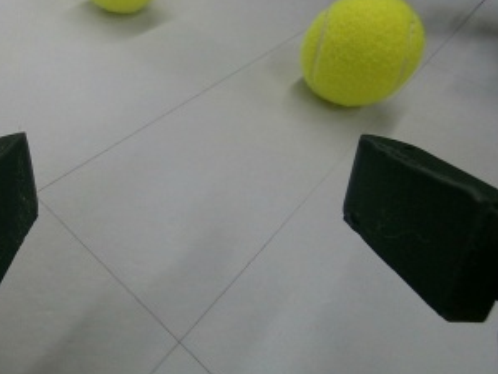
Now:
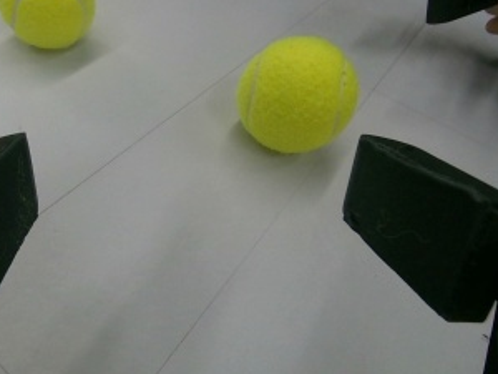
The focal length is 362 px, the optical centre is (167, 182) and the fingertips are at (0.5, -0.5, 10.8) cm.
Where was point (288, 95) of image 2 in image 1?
[358, 40]
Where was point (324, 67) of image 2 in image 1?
[394, 14]
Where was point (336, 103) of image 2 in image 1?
[404, 49]
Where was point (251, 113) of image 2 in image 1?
[317, 63]
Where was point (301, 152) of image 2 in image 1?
[363, 103]
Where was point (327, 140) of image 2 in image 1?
[393, 88]
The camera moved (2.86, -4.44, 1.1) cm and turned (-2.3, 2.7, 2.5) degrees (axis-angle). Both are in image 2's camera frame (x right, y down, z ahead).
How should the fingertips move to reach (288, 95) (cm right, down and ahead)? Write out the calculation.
Same point in image 1: (358, 40)
Lens distortion: small
Without the rotation = (358, 40) rotated by (2.3, -2.7, -2.5) degrees = (333, 19)
Disparity in y = 19 − 95 = -76 px
Pixels from centre = 19 − 182 = -163 px
Depth = (focal length × move down − pixels from centre × move ahead) / disparity = (362 × (-4.44) − (-163) × 1.1) / (-76) = (-1607.28 − (-179.3)) / (-76) = -1427.98 / (-76) = 18.8 cm
Right of the camera = (x − centre x) × depth / focal length = (288 − 167) × 18.8 / 362 = 6.3 cm
Down from the camera = (y − centre y) × depth / focal length = (95 − 182) × 18.8 / 362 = -4.5 cm
Offset = (right, down, depth) − fingertips = (6.3, -4.5, 18.8) − (0.5, -0.5, 10.8) = (5.8, -4.0, 8.0) cm
If I closed now, would that point be between the fingertips? no
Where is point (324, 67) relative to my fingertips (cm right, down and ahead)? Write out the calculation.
Same point in image 1: (394, 14)
Lens distortion: small
Without the rotation = (394, 14) rotated by (2.3, -2.7, -2.5) degrees = (367, -8)
Disparity in y = -8 − 67 = -75 px
Pixels from centre = -8 − 182 = -190 px
Depth = (focal length × move down − pixels from centre × move ahead) / disparity = (362 × (-4.44) − (-190) × 1.1) / (-75) = (-1607.28 − (-209)) / (-75) = -1398.28 / (-75) = 18.6 cm
Right of the camera = (x − centre x) × depth / focal length = (324 − 167) × 18.6 / 362 = 8.1 cm
Down from the camera = (y − centre y) × depth / focal length = (67 − 182) × 18.6 / 362 = -5.9 cm
Offset = (right, down, depth) − fingertips = (8.1, -5.9, 18.6) − (0.5, -0.5, 10.8) = (7.6, -5.4, 7.8) cm
If I closed now, would that point be between the fingertips? no
